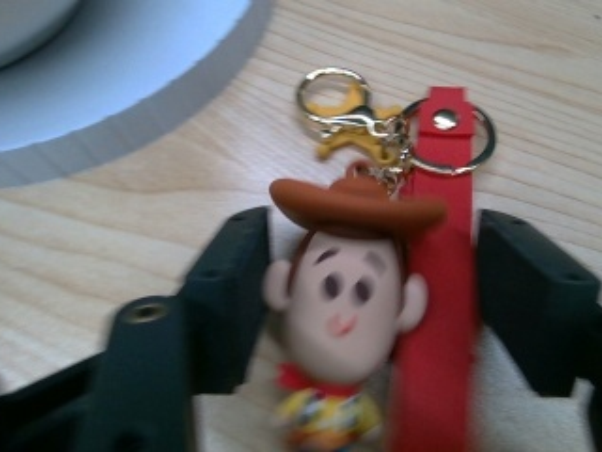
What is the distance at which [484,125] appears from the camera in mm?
123

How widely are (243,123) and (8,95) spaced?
0.215ft

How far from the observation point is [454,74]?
0.134m

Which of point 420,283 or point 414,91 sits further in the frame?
point 414,91

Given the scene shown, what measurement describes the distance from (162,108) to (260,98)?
0.099ft

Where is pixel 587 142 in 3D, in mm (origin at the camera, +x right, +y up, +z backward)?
(90, 26, -119)

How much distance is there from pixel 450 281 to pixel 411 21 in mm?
105

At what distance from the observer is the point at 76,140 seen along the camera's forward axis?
119mm

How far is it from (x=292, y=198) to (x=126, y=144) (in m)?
0.071

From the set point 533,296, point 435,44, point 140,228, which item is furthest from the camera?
point 435,44

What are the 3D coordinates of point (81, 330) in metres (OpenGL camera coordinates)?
(-0.055, -0.026, -0.108)

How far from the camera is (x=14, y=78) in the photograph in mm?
127

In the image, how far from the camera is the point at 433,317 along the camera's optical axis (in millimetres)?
83

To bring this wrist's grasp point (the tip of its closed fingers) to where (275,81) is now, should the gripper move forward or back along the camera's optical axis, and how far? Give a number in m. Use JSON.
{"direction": "forward", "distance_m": 0.027}

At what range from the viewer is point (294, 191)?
80mm

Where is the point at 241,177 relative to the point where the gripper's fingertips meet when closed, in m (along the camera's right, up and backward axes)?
(-0.037, 0.021, -0.012)

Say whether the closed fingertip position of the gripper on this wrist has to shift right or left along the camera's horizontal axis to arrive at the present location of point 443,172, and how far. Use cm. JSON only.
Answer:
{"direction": "right", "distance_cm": 2.0}

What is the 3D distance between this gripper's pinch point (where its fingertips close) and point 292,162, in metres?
0.036

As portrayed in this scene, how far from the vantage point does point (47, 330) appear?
109 mm

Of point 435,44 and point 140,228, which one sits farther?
point 435,44

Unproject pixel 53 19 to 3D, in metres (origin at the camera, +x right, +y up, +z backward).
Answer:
(-0.067, 0.056, -0.118)

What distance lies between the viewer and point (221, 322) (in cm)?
6.7

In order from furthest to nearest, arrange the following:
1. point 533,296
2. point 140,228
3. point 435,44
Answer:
point 435,44 > point 140,228 > point 533,296

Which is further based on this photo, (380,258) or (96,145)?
(96,145)

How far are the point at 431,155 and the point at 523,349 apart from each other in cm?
6.2

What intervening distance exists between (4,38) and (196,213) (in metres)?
0.062

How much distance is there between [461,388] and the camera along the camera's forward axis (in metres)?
0.076
